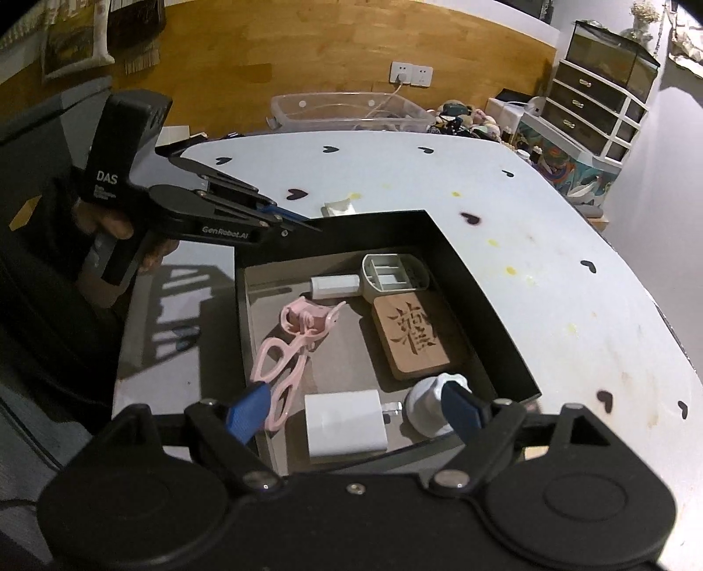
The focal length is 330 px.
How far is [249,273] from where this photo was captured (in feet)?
0.948

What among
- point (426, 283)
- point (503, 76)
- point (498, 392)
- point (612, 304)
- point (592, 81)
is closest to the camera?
point (498, 392)

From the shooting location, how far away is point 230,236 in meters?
0.210

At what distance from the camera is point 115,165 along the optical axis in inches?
5.91

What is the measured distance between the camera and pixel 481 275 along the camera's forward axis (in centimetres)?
35.1

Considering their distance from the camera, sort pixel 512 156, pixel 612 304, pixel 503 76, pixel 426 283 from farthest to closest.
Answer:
pixel 503 76 > pixel 512 156 > pixel 612 304 > pixel 426 283

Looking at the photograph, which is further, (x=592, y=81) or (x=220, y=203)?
(x=592, y=81)

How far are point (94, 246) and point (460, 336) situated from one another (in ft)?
1.022

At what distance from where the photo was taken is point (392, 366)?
248 mm

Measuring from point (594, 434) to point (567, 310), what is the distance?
0.325 meters

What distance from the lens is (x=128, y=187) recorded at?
162 millimetres

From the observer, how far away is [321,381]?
0.824 feet

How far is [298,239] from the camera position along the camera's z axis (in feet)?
0.913

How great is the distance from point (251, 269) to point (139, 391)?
150 millimetres

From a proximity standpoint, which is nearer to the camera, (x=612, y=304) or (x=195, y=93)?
(x=612, y=304)

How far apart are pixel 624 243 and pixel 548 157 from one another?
45.7 cm

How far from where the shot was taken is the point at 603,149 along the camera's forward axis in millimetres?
777

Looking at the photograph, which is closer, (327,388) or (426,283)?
(327,388)

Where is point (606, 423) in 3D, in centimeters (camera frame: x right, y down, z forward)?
(24.8, 11.8, 24.1)

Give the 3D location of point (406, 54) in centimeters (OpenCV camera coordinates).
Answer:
(17.2, -91.3, 92.7)

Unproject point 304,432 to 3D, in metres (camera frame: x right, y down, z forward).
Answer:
(-0.040, 0.093, 0.223)

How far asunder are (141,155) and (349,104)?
81.6 centimetres

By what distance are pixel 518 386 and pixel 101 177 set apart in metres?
0.318
